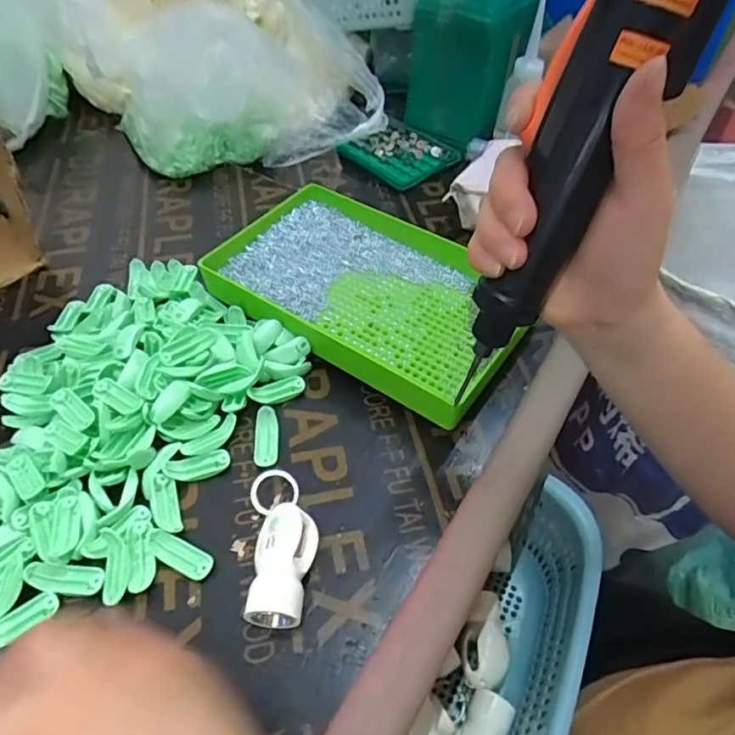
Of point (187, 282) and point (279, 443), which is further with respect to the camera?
point (187, 282)

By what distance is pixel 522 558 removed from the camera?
477mm

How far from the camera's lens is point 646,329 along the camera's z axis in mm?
267

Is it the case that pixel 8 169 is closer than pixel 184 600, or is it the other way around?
pixel 184 600

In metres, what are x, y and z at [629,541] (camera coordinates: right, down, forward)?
(0.392, 0.261, 0.819)

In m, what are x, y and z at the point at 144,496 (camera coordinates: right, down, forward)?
(-0.141, 0.082, 0.347)

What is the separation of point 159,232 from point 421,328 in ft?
0.911

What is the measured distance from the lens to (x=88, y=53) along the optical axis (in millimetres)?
488

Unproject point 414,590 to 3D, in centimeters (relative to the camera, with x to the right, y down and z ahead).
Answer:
(2.6, 12.4, 30.4)

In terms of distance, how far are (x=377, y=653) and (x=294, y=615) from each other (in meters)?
0.047

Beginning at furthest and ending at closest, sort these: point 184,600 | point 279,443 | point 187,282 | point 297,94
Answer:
point 297,94, point 187,282, point 279,443, point 184,600

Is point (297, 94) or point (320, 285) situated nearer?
point (320, 285)

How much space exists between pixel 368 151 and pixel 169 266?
261mm

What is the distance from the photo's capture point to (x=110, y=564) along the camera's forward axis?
0.316 meters

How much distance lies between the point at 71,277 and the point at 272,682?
15.01 inches

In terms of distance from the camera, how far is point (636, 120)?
0.205m

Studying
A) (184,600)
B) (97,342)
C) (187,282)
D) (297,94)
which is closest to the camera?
(184,600)

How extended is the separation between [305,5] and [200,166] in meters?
0.224

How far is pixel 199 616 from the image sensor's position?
0.305 meters

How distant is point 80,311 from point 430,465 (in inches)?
12.11

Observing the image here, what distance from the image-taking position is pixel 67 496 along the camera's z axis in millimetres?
338

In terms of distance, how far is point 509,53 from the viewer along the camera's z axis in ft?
1.801

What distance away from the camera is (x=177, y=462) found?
1.173 feet
